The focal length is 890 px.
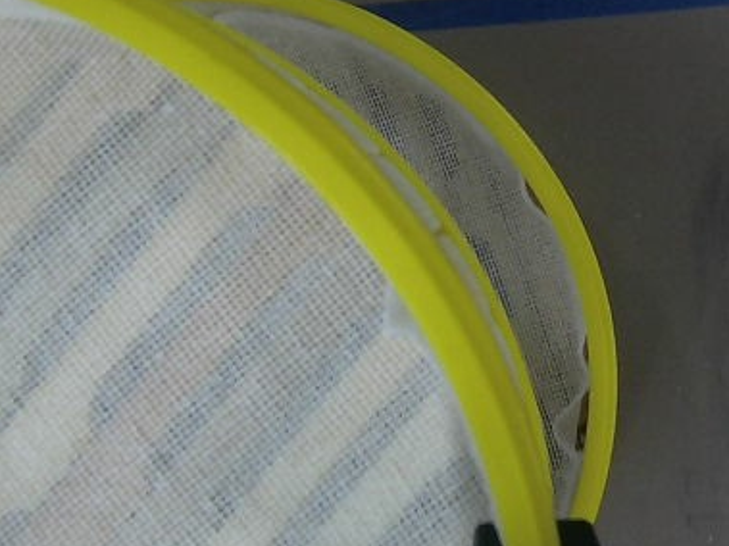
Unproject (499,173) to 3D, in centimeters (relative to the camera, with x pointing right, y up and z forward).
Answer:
(3.7, 2.8, 24.5)

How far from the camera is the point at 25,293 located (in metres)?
0.17

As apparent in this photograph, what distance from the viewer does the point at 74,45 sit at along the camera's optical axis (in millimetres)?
154

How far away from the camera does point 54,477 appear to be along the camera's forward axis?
0.581 ft

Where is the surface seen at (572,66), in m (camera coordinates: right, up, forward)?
(0.067, 0.067, 0.281)

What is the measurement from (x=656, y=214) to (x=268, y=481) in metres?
0.17

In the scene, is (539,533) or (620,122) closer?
(539,533)

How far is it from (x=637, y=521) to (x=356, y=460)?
16.1 centimetres

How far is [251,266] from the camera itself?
160 mm

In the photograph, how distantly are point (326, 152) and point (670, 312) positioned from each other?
0.631 feet

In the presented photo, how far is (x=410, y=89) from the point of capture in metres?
0.24

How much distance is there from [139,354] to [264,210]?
3.7cm

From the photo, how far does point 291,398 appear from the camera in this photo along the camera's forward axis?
0.17 meters

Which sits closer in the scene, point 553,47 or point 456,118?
point 456,118

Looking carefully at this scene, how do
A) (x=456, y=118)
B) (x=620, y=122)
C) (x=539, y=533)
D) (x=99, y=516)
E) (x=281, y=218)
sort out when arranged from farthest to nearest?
(x=620, y=122) → (x=456, y=118) → (x=99, y=516) → (x=281, y=218) → (x=539, y=533)

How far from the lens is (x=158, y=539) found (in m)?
0.18

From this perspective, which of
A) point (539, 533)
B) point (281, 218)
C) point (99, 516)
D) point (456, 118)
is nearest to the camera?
point (539, 533)

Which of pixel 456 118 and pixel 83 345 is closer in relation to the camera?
pixel 83 345

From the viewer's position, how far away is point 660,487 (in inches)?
11.22

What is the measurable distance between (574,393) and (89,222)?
0.14 m

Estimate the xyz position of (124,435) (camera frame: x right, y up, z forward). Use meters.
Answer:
(-0.044, -0.030, 0.173)

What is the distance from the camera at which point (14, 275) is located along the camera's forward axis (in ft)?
0.56

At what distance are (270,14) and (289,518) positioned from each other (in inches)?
5.81
